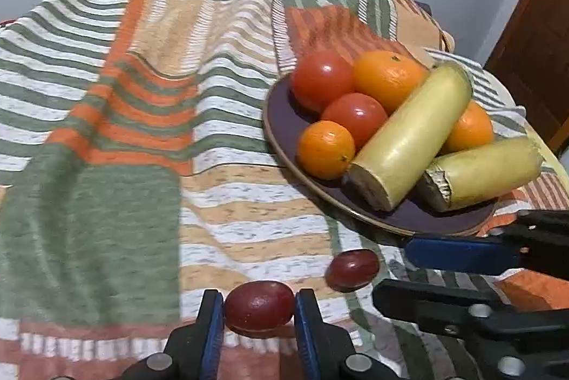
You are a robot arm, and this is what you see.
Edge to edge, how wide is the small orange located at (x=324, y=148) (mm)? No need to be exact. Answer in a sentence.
The small orange located at (x=324, y=148) is roughly 31 mm across.
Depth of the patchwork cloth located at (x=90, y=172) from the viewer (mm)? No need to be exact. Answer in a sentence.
The camera is separated from the patchwork cloth located at (x=90, y=172) by 173 mm.
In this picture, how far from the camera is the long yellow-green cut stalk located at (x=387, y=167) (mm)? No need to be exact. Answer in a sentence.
From where the picture was taken, the long yellow-green cut stalk located at (x=387, y=167) is about 164 mm away.
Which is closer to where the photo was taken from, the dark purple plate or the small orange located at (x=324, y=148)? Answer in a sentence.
Of the dark purple plate and the small orange located at (x=324, y=148), nearest the camera position is the small orange.
